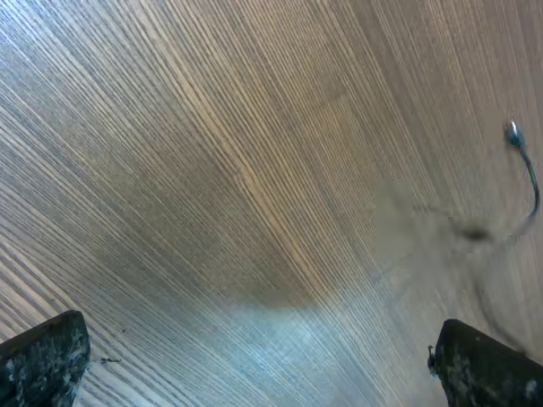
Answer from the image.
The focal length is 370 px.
Measured from the camera, the surface at <75, 100> is 188 millimeters away.
The surface at <506, 52> lies at roughly 316 millimeters from the camera.
Between the surface at <106, 225> and the surface at <378, 323>, the one lying at greater depth is the surface at <378, 323>.
The surface at <43, 309> is at a depth of 211 millimeters.
In camera coordinates, the surface at <454, 87> has a depth of 301 millimeters.
The camera is separated from the surface at <256, 266> by 267 millimeters.
